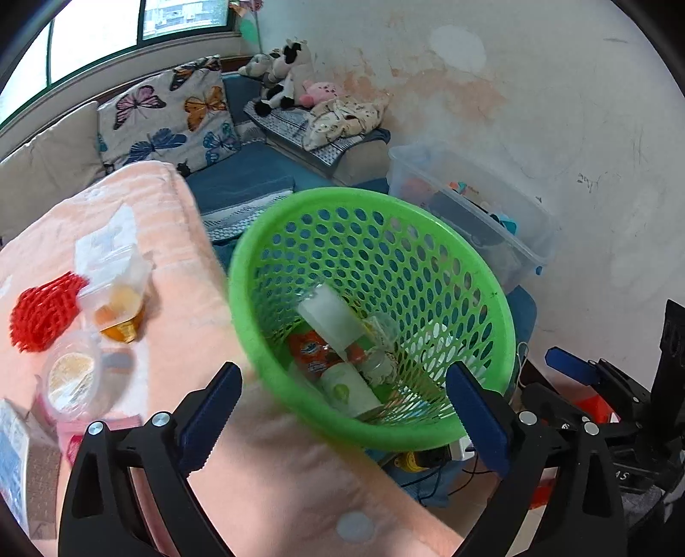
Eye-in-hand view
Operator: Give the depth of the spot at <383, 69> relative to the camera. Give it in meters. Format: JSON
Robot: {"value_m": 0.688}
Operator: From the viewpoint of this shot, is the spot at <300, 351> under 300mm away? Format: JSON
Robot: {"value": false}
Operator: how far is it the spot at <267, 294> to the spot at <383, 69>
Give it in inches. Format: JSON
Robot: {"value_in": 36.6}
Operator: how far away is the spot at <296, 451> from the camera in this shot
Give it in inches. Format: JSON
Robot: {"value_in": 5.3}
